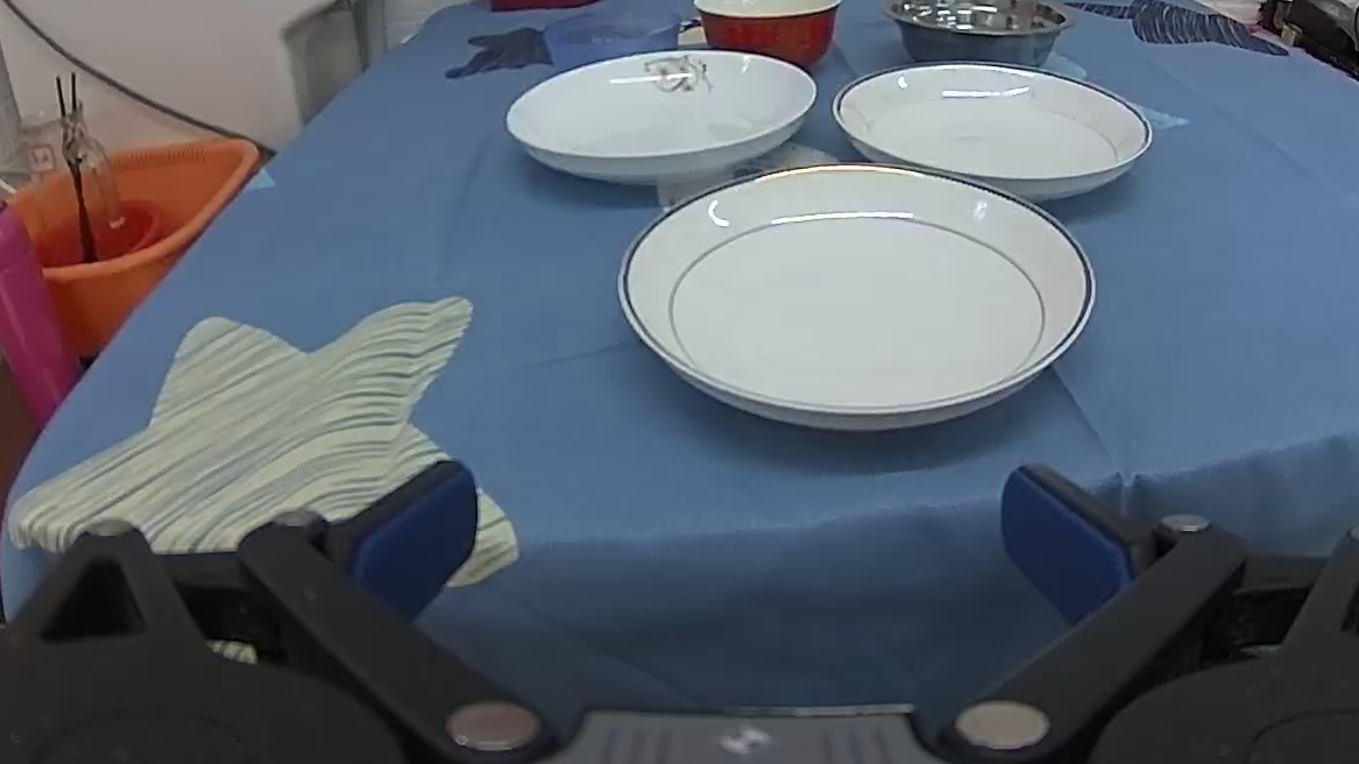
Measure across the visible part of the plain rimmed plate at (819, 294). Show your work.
Physical size ≈ 17.4 cm
Edge pixels: (621, 297), (1092, 297)
Apparent size = 1092 - 621 = 471 px
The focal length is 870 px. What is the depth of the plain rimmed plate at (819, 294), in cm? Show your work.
Distance = focal length * physical size / apparent size = 870 * 17.4 / 471 = 32.1 cm
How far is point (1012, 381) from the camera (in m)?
0.266
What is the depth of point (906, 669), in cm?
26.8
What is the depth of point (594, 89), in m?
0.557
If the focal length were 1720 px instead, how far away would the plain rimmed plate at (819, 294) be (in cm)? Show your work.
Distance = focal length * physical size / apparent size = 1720 * 17.4 / 471 = 63.5 cm
